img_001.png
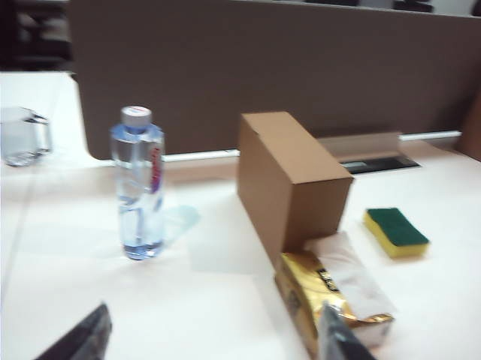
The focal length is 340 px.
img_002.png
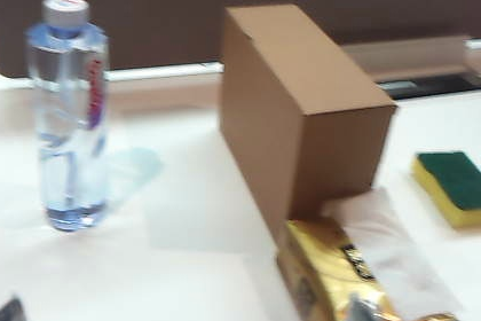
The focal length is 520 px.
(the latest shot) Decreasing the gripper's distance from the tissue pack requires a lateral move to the right.
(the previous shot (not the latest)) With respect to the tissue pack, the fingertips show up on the left side of the frame.
